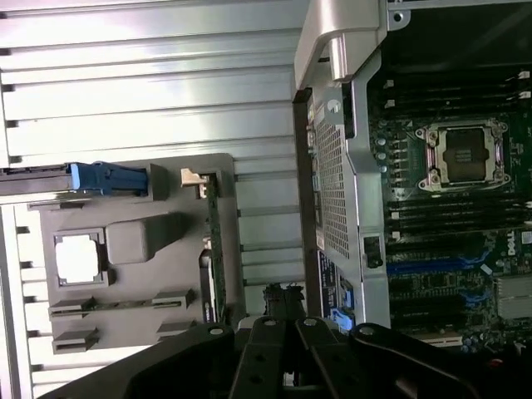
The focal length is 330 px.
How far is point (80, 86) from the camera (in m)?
0.367
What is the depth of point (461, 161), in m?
0.353
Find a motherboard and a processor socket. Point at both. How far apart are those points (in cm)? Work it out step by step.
Motherboard: pixel (451, 133), depth ≈ 35.3 cm
Processor socket: pixel (464, 150), depth ≈ 35.3 cm
Gap across the image ≈ 2.3 cm
Depth gap = 35.3 - 35.3 = 0.0 cm
Straight-line distance = √(gap across the image² + depth gap²) = √(2.3² + 0.0²) = 2.3 cm
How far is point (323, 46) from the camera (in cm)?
22.2
